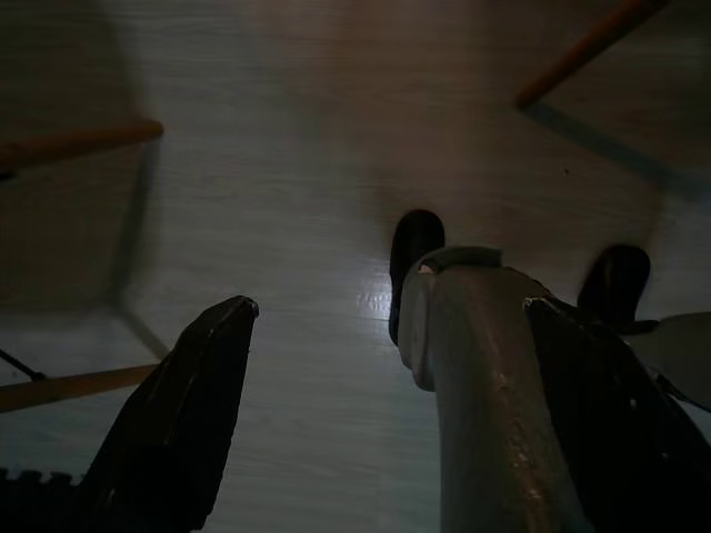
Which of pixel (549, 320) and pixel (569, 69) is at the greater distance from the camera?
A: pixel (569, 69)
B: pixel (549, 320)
A
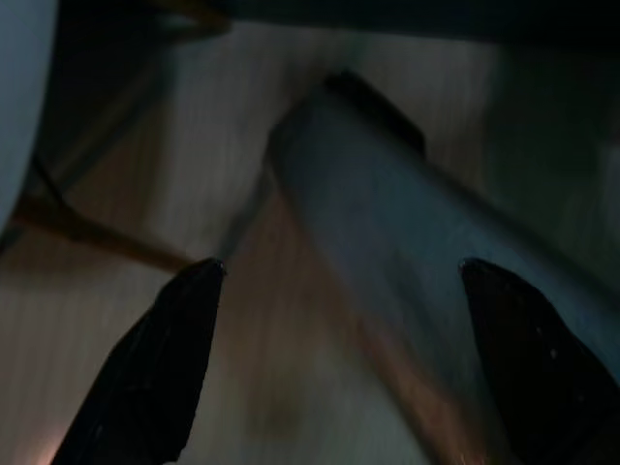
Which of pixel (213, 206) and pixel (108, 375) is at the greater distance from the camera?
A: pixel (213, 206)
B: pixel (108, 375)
A
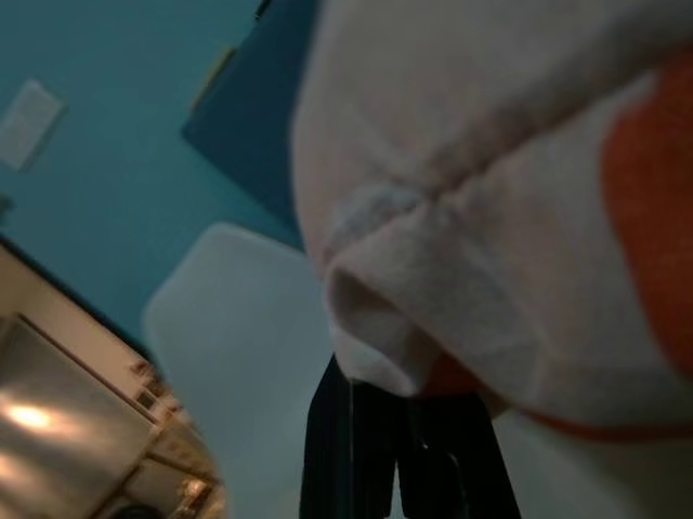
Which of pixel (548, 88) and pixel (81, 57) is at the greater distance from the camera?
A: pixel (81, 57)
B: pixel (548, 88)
A
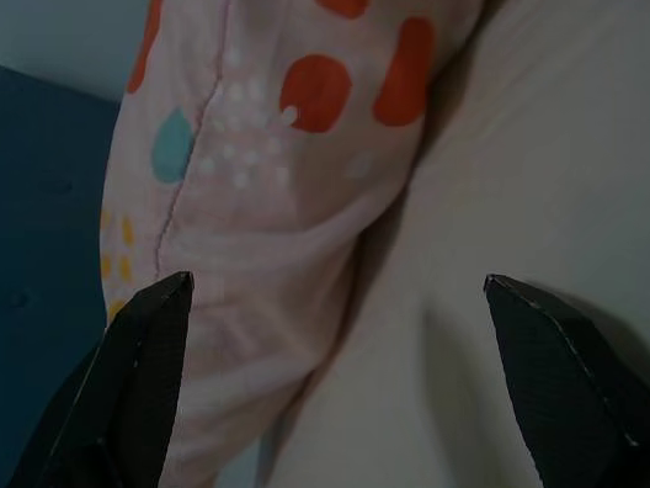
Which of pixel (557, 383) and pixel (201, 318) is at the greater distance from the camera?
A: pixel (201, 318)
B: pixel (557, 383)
A
